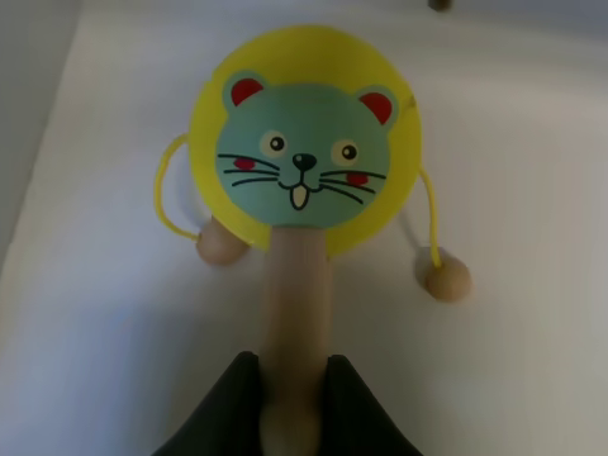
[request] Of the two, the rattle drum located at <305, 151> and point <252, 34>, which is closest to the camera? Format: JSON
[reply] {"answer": "rattle drum located at <305, 151>"}
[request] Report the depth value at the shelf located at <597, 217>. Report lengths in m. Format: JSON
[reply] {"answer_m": 0.128}
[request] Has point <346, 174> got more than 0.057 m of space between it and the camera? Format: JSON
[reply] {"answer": true}
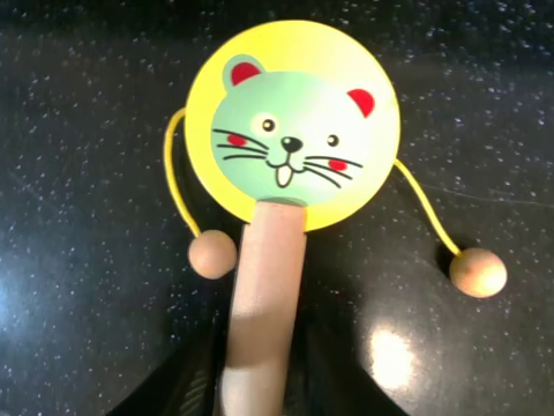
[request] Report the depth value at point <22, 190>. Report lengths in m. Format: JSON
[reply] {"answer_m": 0.097}
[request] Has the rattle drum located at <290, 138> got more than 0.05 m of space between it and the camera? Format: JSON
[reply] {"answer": true}
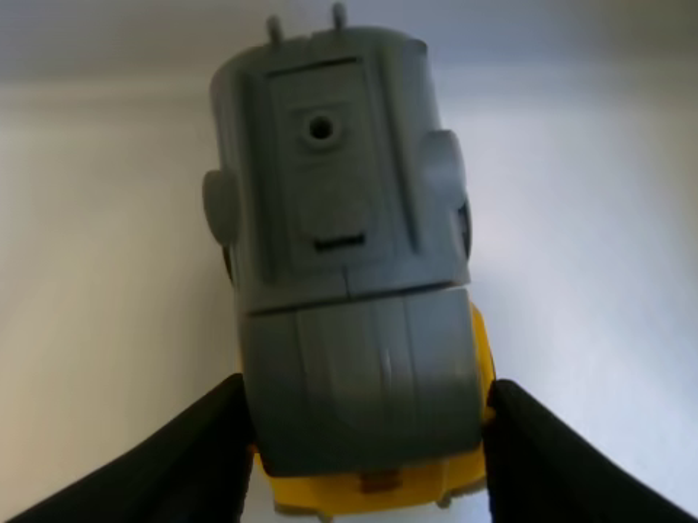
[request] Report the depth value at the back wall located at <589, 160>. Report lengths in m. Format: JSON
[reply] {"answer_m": 0.156}
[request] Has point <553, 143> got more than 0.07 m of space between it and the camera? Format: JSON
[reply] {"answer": true}
